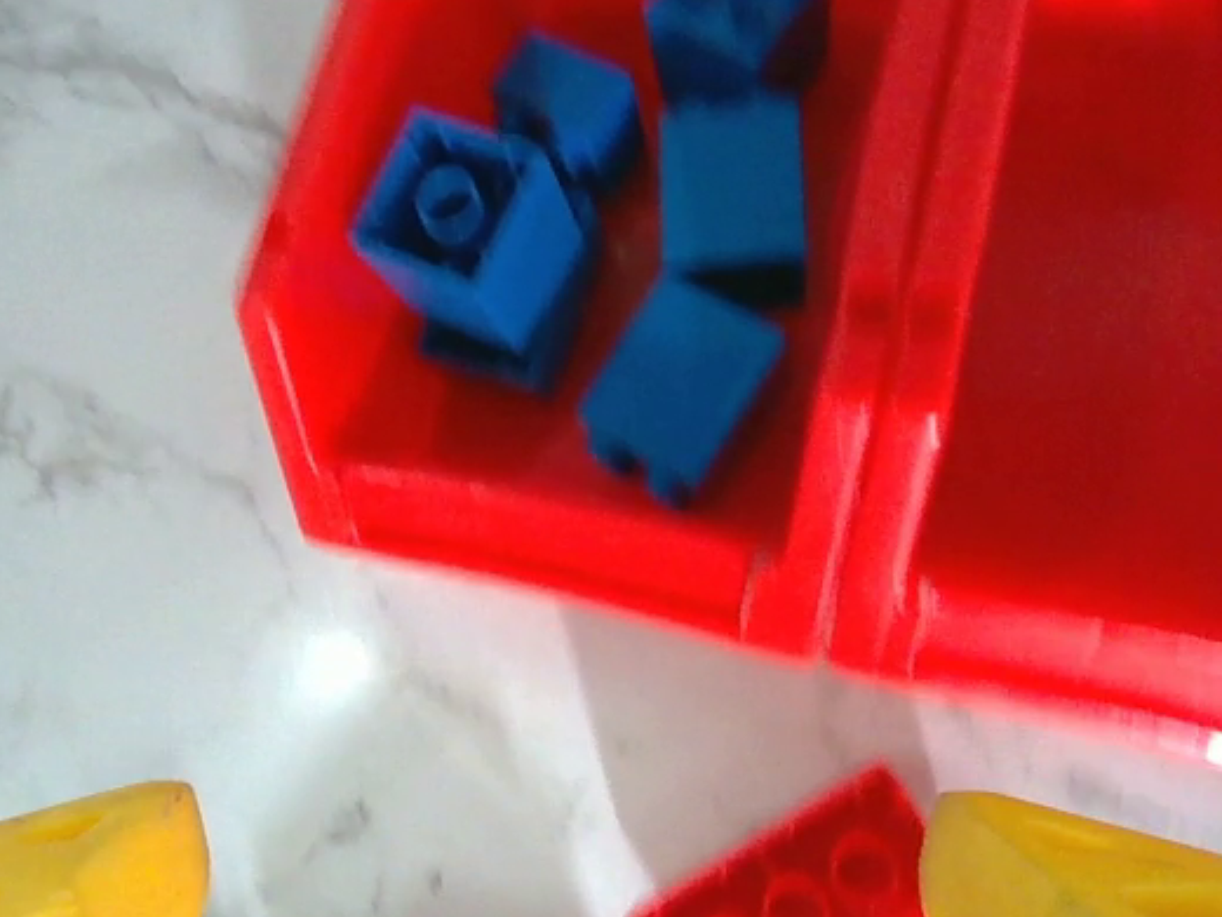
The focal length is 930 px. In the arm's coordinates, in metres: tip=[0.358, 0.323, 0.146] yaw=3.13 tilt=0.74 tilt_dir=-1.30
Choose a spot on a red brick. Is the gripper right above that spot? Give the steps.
Red brick: pixel (786, 911)
Where the gripper would land: (707, 786)
Offset right in the image ≈ 0.017 m
Offset up in the image ≈ -0.024 m
Image right, in the arm's axes = (cos(yaw), sin(yaw)) = (cos(3.13), sin(3.13)) = (-1.000, 0.012)
Image up, in the arm's axes = (-sin(yaw), cos(yaw)) = (-0.012, -1.000)
Move = offset right · image right + offset up · image up = 0.017 · (-1.000, 0.012) + (-0.024) · (-0.012, -1.000) = (-0.017, 0.024) m
Goal = tip + move = (0.358, 0.323) + (-0.017, 0.024) = (0.341, 0.347) m
Distance to move = √((-0.017)² + 0.024²) = 0.029 m
Lined up (within 0.02 m)? 0.029 ≥ 0.02, so no
